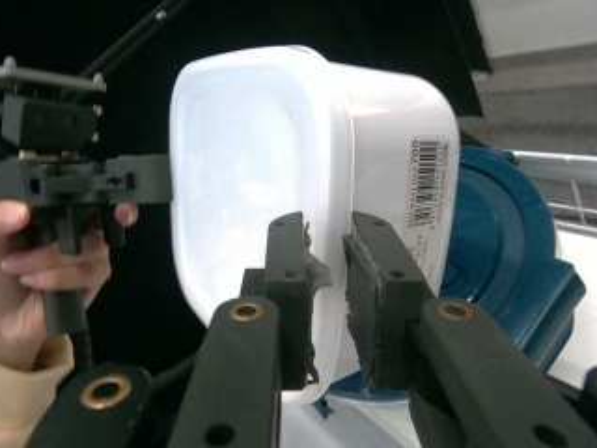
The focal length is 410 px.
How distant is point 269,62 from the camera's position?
0.419ft

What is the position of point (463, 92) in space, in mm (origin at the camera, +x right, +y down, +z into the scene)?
(551, -439, 1357)

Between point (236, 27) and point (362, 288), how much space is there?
1.247m

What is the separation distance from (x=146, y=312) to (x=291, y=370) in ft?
3.985

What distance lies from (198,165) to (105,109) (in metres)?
0.989

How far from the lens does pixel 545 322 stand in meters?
0.151

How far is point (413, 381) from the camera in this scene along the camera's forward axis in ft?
0.245

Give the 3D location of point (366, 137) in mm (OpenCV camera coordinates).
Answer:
(21, -26, 123)

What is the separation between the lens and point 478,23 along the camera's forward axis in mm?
1651

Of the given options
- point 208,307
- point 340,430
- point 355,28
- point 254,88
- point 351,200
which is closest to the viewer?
point 351,200

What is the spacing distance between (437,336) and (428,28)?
1395 millimetres

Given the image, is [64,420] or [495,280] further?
[495,280]

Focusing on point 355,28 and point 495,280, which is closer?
point 495,280

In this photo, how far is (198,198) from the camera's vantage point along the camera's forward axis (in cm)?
19.0

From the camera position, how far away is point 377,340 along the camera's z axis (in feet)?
0.255

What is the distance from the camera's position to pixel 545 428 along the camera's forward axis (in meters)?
0.047

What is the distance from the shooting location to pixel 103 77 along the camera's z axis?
3.268ft

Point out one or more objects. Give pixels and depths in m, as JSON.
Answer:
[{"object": "barcode label", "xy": [420, 187], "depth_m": 0.149}]
